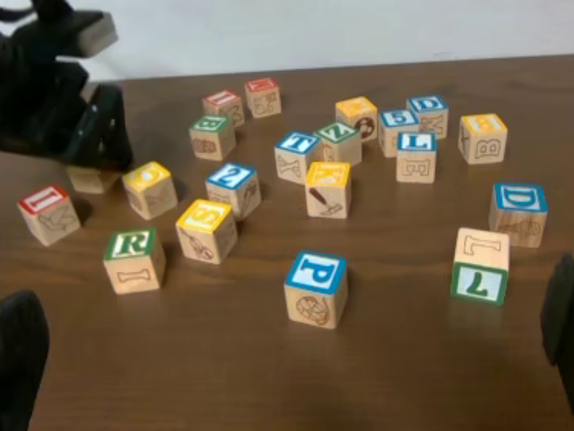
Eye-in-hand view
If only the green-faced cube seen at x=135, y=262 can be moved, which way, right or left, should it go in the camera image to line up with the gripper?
right
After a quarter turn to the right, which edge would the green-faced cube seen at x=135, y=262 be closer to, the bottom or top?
top
